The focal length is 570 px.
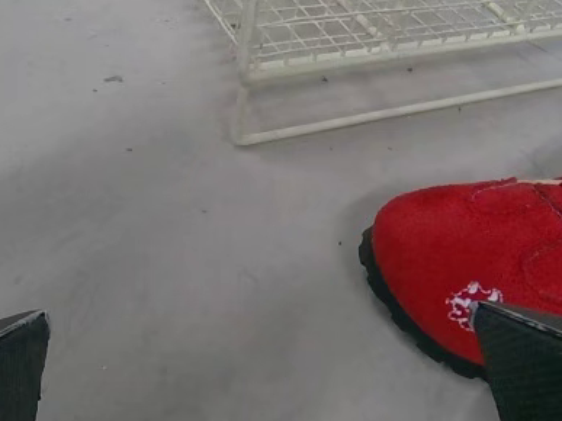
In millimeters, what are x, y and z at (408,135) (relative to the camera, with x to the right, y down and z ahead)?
(54, -31, 256)

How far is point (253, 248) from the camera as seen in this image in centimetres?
19.9

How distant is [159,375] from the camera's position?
161 mm

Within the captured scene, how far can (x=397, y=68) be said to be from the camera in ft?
0.92

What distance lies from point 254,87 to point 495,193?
11.5 centimetres

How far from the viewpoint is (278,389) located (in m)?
0.17

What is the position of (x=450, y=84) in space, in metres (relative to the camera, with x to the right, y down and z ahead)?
(0.079, -0.059, 0.286)

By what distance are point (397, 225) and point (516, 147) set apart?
0.335ft

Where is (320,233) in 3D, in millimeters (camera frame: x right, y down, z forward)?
(14, 9, 210)

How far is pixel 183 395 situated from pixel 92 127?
12.1cm

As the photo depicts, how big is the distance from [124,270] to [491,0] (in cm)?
26.0

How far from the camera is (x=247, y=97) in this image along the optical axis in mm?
254

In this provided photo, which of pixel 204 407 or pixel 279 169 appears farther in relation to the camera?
pixel 279 169

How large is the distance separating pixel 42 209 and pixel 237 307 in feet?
0.26

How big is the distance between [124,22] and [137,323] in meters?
0.17

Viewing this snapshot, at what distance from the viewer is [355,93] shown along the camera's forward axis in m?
0.27

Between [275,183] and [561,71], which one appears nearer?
[275,183]

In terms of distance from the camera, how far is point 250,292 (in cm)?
18.7

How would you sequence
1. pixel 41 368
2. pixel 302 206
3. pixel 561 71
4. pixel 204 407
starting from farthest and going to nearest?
1. pixel 561 71
2. pixel 302 206
3. pixel 204 407
4. pixel 41 368

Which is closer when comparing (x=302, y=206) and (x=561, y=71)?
(x=302, y=206)

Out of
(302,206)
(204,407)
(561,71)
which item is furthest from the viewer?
(561,71)

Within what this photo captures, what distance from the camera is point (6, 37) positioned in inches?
10.08

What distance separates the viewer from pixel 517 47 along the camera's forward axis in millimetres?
321
